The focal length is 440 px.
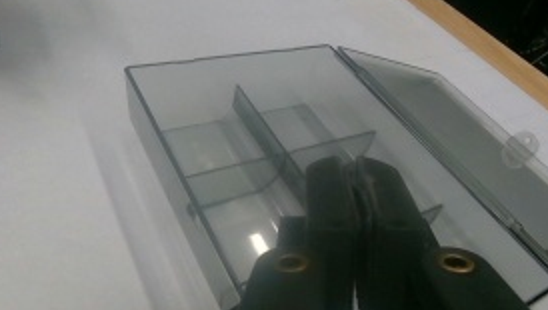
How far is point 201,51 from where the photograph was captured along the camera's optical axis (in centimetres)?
32.5

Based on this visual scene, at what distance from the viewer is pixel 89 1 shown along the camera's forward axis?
0.349 metres

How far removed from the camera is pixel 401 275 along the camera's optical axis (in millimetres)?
75

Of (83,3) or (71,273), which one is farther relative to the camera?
(83,3)

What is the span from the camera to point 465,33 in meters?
0.478

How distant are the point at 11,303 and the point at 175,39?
0.702 ft

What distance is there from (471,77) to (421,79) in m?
0.055

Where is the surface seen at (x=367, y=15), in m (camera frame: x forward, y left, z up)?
(0.416, -0.089, 0.133)

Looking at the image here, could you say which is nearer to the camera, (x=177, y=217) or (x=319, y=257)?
(x=319, y=257)

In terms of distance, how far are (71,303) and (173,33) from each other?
0.219m

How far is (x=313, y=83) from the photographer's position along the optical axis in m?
0.286

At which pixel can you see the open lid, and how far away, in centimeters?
(479, 169), 27.6 centimeters

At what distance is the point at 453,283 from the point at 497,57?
1.499ft

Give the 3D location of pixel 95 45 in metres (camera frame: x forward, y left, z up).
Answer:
(0.308, 0.119, 0.073)

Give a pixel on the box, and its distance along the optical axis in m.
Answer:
(291, 173), 0.226 m

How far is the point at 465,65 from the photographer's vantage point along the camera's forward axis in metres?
0.380

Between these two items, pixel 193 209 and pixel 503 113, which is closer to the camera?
pixel 193 209

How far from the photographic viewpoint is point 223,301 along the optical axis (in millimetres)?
168

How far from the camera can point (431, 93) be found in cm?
33.5
